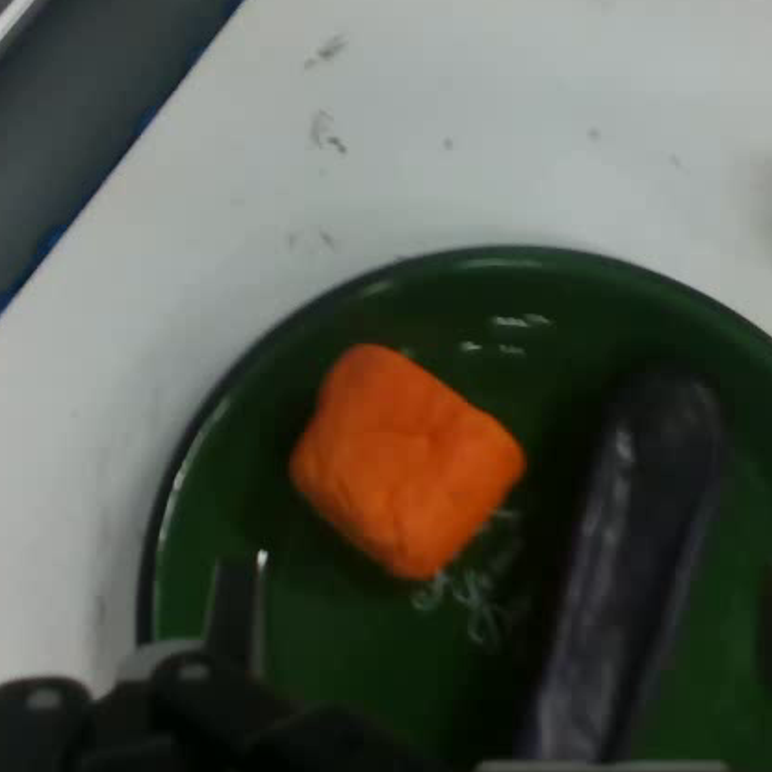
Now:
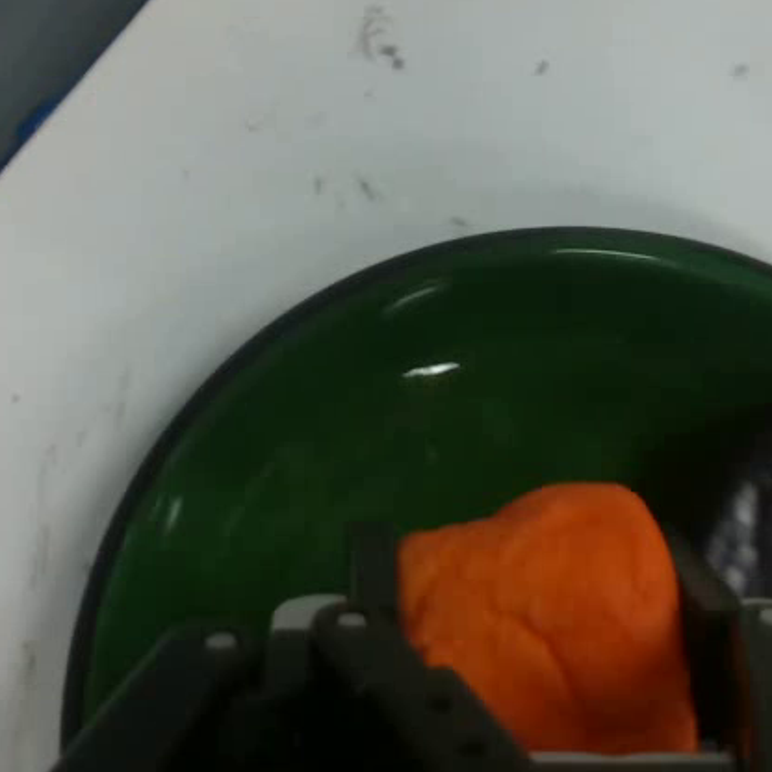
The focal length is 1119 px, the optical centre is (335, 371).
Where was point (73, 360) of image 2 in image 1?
[116, 384]
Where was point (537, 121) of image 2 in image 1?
[449, 181]
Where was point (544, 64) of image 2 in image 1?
[451, 141]
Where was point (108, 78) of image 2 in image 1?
[126, 178]
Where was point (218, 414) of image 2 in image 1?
[231, 402]
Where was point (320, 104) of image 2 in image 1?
[286, 182]
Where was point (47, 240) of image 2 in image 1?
[89, 298]
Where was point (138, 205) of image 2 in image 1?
[156, 266]
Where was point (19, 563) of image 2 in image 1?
[87, 537]
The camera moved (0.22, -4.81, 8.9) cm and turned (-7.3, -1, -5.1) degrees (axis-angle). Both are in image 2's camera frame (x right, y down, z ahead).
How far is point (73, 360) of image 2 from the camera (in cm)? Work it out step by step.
In image 1: (116, 384)
Lens distortion: small
Without the rotation = (116, 384) rotated by (7.3, 1, 5.1) degrees = (141, 222)
Shift in y = 222 − 360 = -138 px
Pixels from centre = 222 − 371 = -149 px
Depth = (focal length × move down − pixels from centre × move ahead) / shift = (1119 × (-4.81) − (-149) × 8.9) / (-138) = (-5382.39 − (-1326.1)) / (-138) = -4056.29 / (-138) = 29.4 cm
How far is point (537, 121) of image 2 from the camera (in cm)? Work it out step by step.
In image 1: (449, 181)
Lens distortion: small
Without the rotation = (449, 181) rotated by (7.3, 1, 5.1) degrees = (496, 42)
Shift in y = 42 − 121 = -79 px
Pixels from centre = 42 − 371 = -329 px
Depth = (focal length × move down − pixels from centre × move ahead) / shift = (1119 × (-4.81) − (-329) × 8.9) / (-79) = (-5382.39 − (-2928.1)) / (-79) = -2454.29 / (-79) = 31.1 cm
